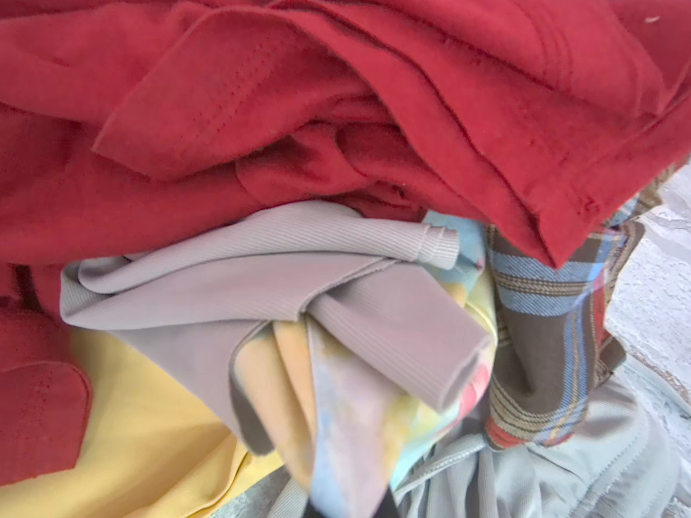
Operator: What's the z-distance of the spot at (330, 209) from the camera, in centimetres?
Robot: 10.8 cm
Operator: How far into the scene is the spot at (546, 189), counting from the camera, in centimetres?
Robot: 9.5 cm
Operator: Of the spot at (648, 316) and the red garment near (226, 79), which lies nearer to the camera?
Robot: the red garment near (226, 79)
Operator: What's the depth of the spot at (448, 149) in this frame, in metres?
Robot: 0.097 m
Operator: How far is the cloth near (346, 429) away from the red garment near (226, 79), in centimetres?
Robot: 8.4 cm
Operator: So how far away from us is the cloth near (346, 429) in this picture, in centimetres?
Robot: 7.9 cm
